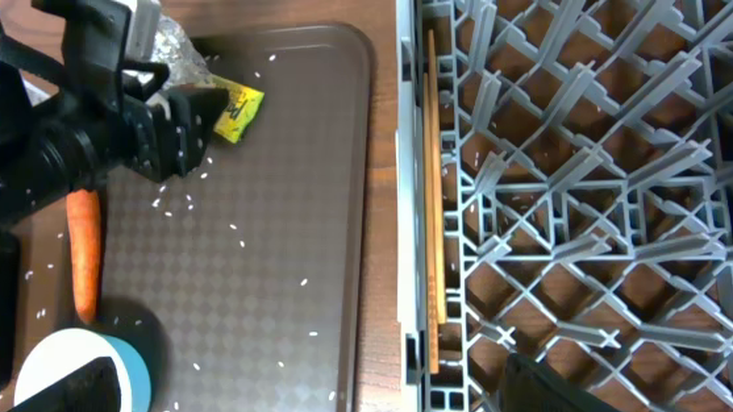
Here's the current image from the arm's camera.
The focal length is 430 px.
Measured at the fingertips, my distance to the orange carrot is 39 centimetres.
